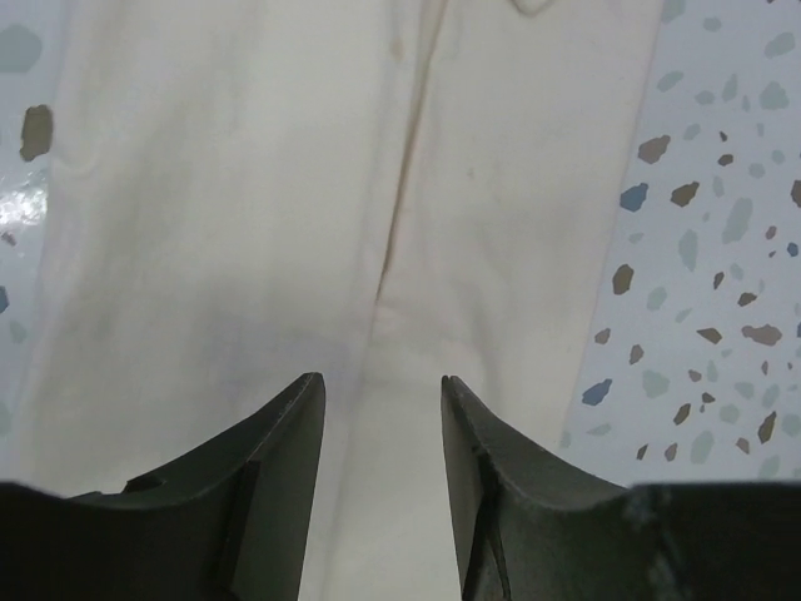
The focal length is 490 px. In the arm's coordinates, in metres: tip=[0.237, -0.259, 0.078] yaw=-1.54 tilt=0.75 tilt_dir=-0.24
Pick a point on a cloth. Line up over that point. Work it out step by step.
Cloth: pixel (363, 193)
Going straight down, the gripper lands at: (350, 341)
Error right in the image ≈ 0.007 m
Error up in the image ≈ 0.064 m
Image right, in the arm's axes = (cos(yaw), sin(yaw)) = (cos(-1.54), sin(-1.54)) = (0.031, -1.000)
Image up, in the arm's axes = (-sin(yaw), cos(yaw)) = (1.000, 0.031)
Move = error right × image right + error up × image up = 0.007 × (0.031, -1.000) + 0.064 × (1.000, 0.031) = (0.064, -0.005) m
Target = tip + move = (0.237, -0.259) + (0.064, -0.005) = (0.301, -0.264) m
Length of the move = √(0.064² + (-0.005)²) = 0.064 m
Lined up to begin with (within 0.02 m)? 0.064 ≥ 0.02, so no
